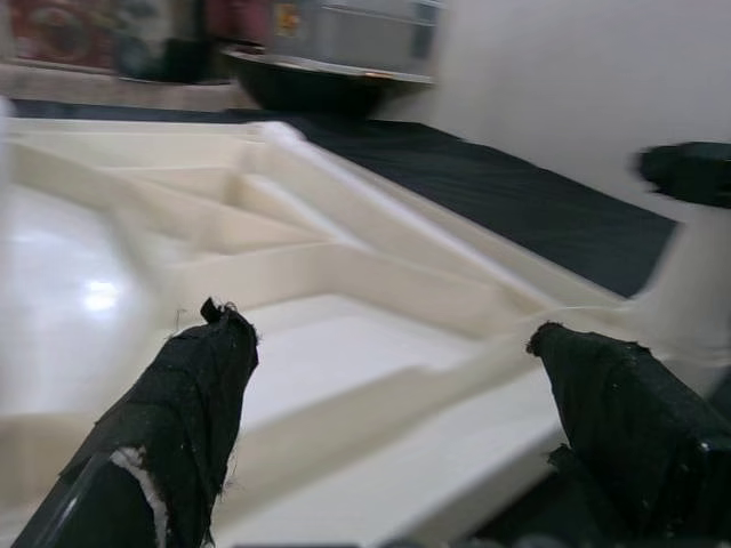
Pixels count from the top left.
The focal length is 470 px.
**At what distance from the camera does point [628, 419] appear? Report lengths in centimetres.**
7.3 centimetres

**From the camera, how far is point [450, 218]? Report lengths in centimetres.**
35.6 centimetres

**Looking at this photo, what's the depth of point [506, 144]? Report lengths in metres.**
0.841 metres

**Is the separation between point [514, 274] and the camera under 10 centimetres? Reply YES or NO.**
NO

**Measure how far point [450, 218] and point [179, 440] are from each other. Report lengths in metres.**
0.310 metres

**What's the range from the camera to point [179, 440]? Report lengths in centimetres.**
6.5 centimetres

